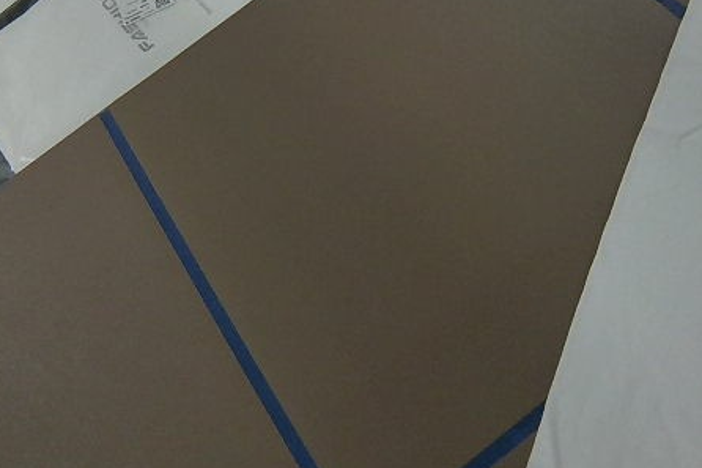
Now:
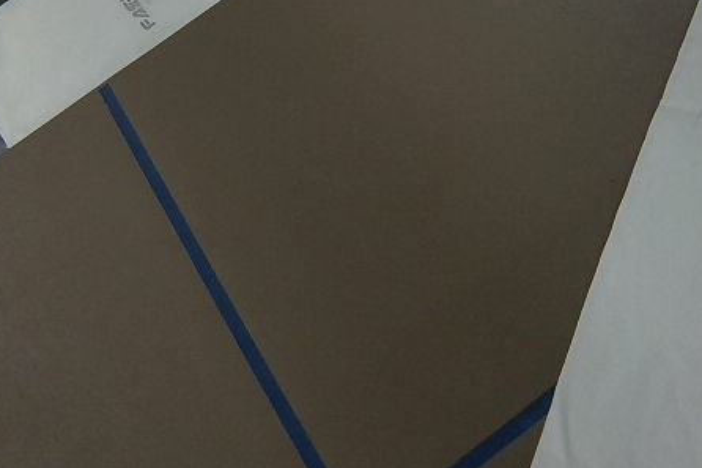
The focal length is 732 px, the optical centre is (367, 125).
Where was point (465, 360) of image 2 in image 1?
[458, 377]
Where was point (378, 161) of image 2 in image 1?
[372, 184]
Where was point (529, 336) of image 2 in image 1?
[520, 354]
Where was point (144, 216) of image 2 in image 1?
[146, 240]
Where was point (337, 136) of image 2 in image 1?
[332, 160]
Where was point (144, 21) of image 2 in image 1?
[142, 43]
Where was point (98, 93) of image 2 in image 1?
[99, 120]
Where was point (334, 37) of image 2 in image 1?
[328, 62]
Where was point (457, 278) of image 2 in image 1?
[450, 298]
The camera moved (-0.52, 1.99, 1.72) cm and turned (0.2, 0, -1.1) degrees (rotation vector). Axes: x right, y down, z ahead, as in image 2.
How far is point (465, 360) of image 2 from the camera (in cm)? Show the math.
Same point in image 1: (458, 377)
Lens distortion: small
With the camera's turn undone = (458, 377) rotated by (-0.2, 0, 1.1) degrees = (453, 382)
Shift in y = 382 - 360 = 22 px
Pixels from centre = 382 - 125 = 257 px
Depth = (focal length * move down - pixels from centre * move ahead) / shift = (732 * 1.99 - 257 * 1.72) / 22 = (1456.68 - 442.04) / 22 = 1014.64 / 22 = 46.1 cm
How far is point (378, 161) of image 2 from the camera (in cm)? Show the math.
Same point in image 1: (372, 184)
Lens distortion: small
With the camera's turn undone = (372, 184) rotated by (-0.2, 0, 1.1) degrees = (371, 187)
Shift in y = 187 - 161 = 26 px
Pixels from centre = 187 - 125 = 62 px
Depth = (focal length * move down - pixels from centre * move ahead) / shift = (732 * 1.99 - 62 * 1.72) / 26 = (1456.68 - 106.64) / 26 = 1350.04 / 26 = 51.9 cm
